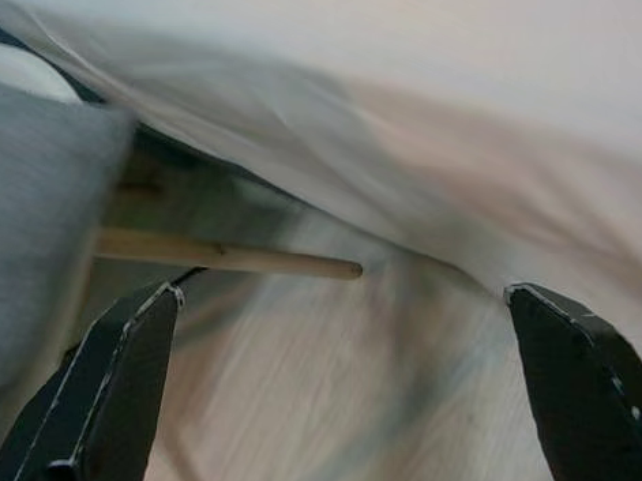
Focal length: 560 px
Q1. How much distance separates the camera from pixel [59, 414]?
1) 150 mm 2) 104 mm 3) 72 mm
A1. 3) 72 mm

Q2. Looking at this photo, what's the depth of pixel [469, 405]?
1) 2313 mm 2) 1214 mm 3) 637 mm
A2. 3) 637 mm

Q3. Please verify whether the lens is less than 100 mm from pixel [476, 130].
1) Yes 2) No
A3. 2) No

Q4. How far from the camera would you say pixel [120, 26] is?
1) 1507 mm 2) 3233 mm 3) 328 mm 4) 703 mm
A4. 3) 328 mm

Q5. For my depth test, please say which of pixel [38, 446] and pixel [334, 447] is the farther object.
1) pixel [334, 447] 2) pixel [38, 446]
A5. 1) pixel [334, 447]

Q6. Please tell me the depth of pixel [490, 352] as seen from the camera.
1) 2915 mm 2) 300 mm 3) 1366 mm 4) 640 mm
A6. 4) 640 mm

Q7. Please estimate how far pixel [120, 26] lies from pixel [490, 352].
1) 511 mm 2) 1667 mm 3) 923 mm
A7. 1) 511 mm

